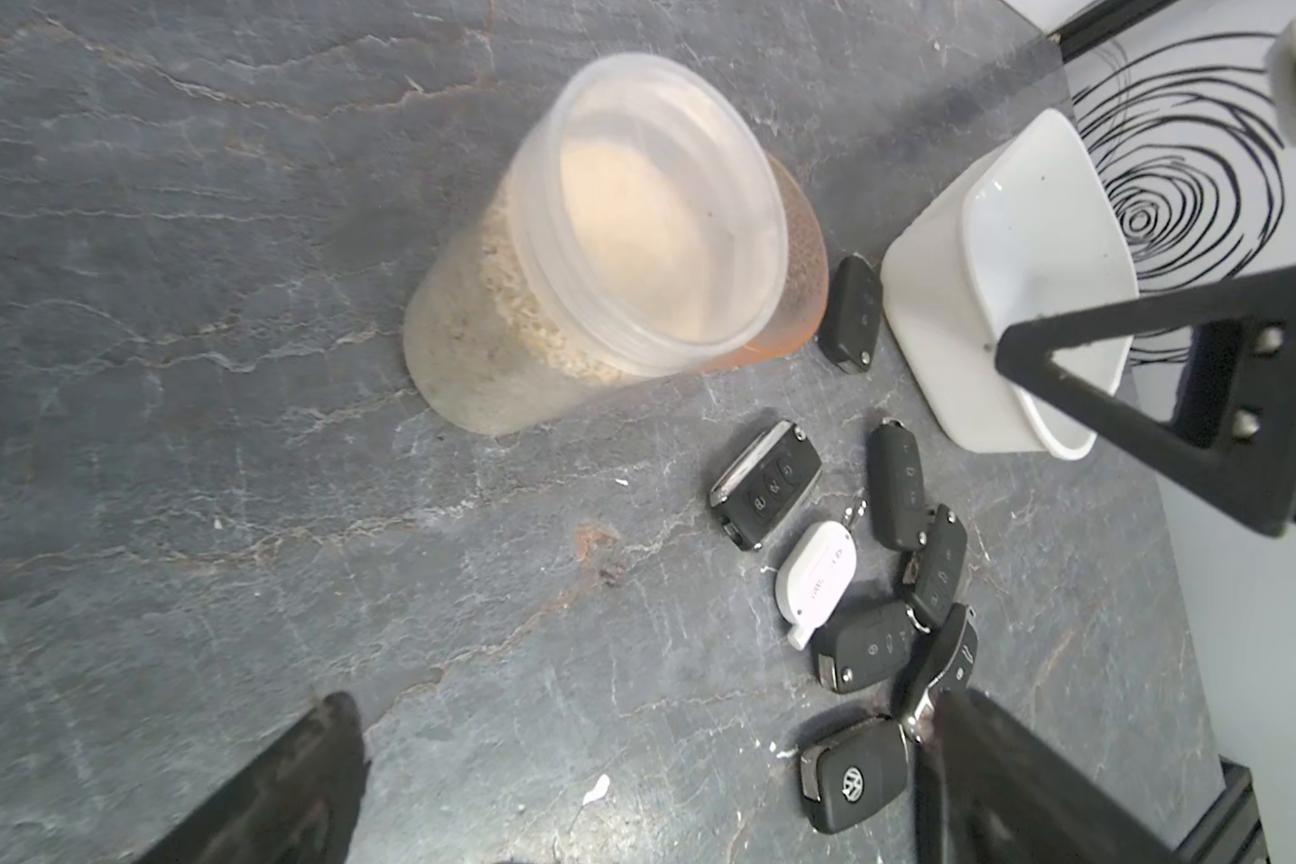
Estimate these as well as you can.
If you number the objects in this photo along a horizontal line so that the frosted cup at <615, 272> gets a smaller number than the black car key at <856, 765>, do you start counting from the left or right?
left
Would denying that the frosted cup at <615, 272> is to the right of the black car key at <856, 765> be a mistake?
no
